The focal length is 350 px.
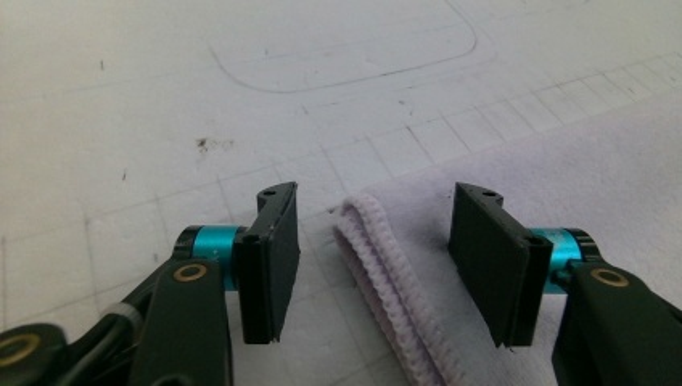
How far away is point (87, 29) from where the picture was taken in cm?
14.8

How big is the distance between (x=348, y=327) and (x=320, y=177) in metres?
0.05

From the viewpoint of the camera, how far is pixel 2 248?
0.10 meters

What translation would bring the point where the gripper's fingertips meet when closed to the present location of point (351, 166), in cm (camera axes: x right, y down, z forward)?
(-0.6, -1.7, 1.9)

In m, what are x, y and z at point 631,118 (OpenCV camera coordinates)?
(0.146, -0.038, 0.175)

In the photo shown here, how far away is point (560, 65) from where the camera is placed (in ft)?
0.65

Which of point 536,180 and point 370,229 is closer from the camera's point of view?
point 370,229

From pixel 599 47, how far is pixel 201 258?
260mm

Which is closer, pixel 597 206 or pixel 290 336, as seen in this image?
pixel 290 336

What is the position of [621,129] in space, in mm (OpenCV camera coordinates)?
(136, -31, 168)

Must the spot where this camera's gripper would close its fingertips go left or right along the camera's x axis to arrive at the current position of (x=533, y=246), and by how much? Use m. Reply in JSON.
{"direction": "right", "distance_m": 0.028}

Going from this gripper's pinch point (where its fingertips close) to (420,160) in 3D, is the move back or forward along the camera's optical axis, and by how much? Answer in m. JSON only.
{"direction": "forward", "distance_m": 0.026}

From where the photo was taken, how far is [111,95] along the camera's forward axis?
13.1 cm

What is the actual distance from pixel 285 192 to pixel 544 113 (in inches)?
5.73

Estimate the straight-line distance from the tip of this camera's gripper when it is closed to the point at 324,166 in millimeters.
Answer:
29

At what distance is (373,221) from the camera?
94 millimetres

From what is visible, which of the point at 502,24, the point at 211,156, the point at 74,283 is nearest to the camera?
the point at 74,283

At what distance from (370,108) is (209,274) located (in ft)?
0.35

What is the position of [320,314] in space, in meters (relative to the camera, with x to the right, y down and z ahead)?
(-0.006, 0.035, 0.101)

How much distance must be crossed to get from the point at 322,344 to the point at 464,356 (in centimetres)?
3.7

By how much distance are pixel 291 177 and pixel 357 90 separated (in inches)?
2.22

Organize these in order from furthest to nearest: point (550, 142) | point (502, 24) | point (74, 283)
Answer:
point (502, 24)
point (550, 142)
point (74, 283)

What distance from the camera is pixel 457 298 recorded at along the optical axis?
9.2cm

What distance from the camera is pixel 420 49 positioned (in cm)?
18.1

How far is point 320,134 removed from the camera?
138mm

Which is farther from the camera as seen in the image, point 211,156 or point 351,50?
point 351,50

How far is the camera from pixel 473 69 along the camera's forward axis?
0.18m
